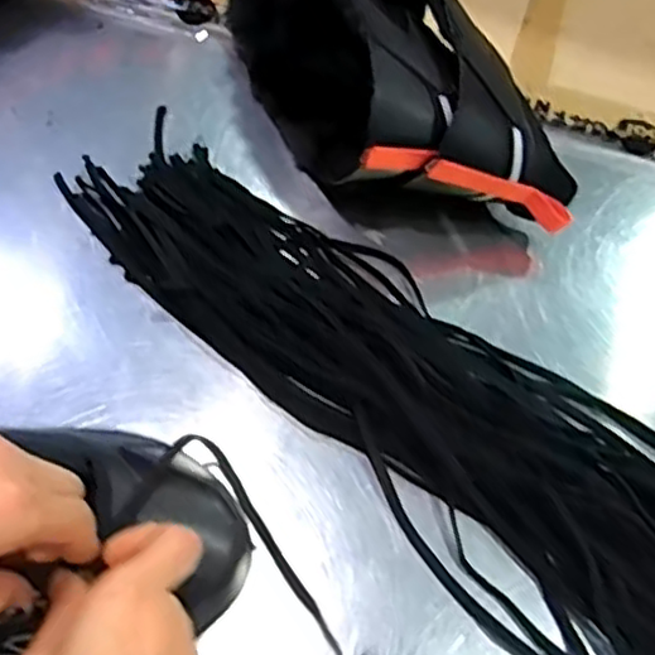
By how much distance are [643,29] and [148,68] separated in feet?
1.278

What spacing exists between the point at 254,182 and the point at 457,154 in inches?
5.30

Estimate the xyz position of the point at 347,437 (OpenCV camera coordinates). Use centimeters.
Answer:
(1.1, 6.0, 43.7)

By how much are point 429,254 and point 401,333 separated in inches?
3.04

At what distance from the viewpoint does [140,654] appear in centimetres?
28.2

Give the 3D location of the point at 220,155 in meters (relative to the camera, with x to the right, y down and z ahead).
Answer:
(-0.072, -0.115, 0.518)

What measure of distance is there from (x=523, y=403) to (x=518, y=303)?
7.7 centimetres

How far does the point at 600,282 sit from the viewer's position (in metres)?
0.512

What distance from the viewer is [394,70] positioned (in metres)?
0.438

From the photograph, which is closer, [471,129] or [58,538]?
[58,538]

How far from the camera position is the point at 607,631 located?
1.325 ft

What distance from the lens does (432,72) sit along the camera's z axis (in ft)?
1.501

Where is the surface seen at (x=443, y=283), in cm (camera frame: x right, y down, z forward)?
(7.2, -2.8, 49.4)

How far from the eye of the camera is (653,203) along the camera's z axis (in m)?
0.546

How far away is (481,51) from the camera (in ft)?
1.557

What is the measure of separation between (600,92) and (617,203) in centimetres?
9.9

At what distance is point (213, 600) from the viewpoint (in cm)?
38.0

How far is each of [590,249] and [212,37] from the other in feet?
0.998

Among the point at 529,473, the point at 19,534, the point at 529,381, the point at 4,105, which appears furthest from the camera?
the point at 4,105

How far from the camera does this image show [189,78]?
547 mm

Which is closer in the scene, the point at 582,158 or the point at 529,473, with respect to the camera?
the point at 529,473

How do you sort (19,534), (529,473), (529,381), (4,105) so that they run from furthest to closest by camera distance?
(4,105) > (529,381) > (529,473) > (19,534)

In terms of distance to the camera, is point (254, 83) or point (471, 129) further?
point (254, 83)
